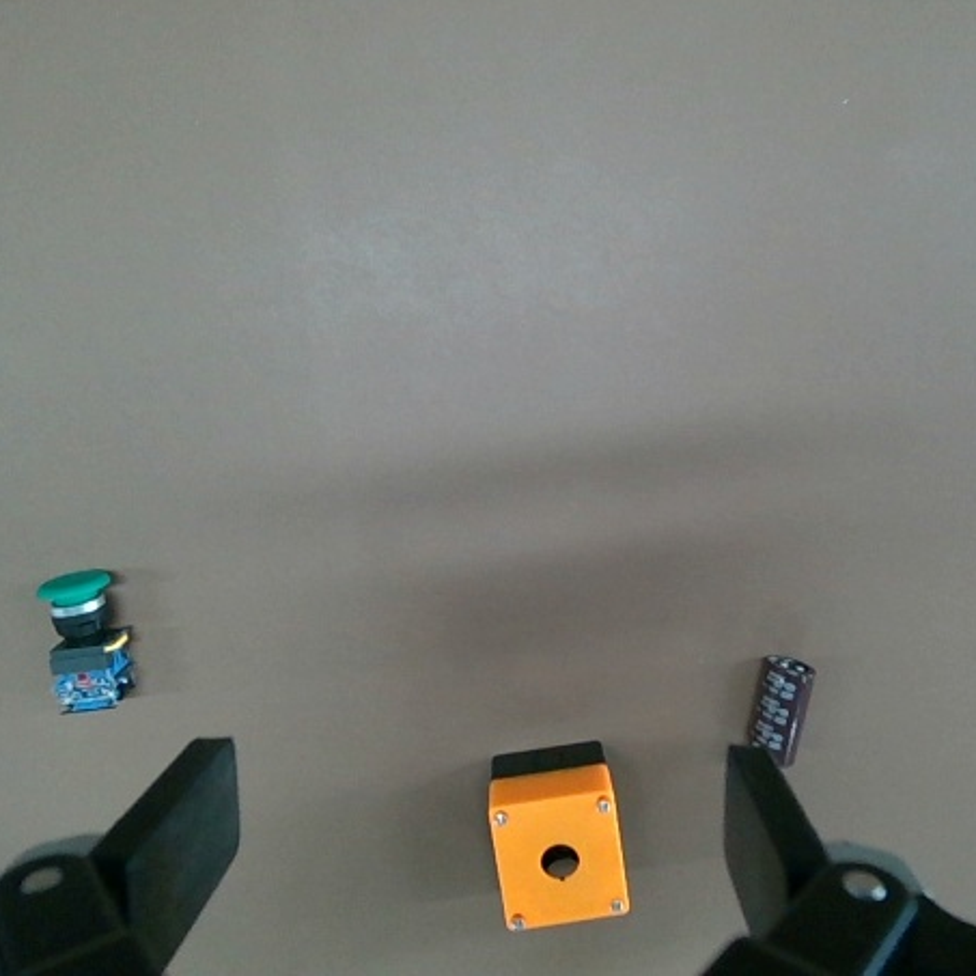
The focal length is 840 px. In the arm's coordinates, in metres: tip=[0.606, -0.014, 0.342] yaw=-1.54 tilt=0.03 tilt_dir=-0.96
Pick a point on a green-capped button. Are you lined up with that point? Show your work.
Green-capped button: pixel (72, 589)
Where the gripper would land: (505, 504)
Error right in the picture ≈ -0.248 m
Error up in the picture ≈ -0.040 m
Picture right, in the arm's axes = (cos(yaw), sin(yaw)) = (cos(-1.54), sin(-1.54)) = (0.031, -1.000)
Picture up, in the arm's axes = (-sin(yaw), cos(yaw)) = (1.000, 0.031)
Move = error right * picture right + error up * picture up = -0.248 * (0.031, -1.000) + (-0.040) * (1.000, 0.031) = (-0.048, 0.247) m
New position = tip + move = (0.606, -0.014) + (-0.048, 0.247) = (0.558, 0.233) m
Distance to move = sqrt((-0.048)^2 + 0.247^2) = 0.252 m
Lined up (within 0.02 m)? 0.252 >= 0.02, so no
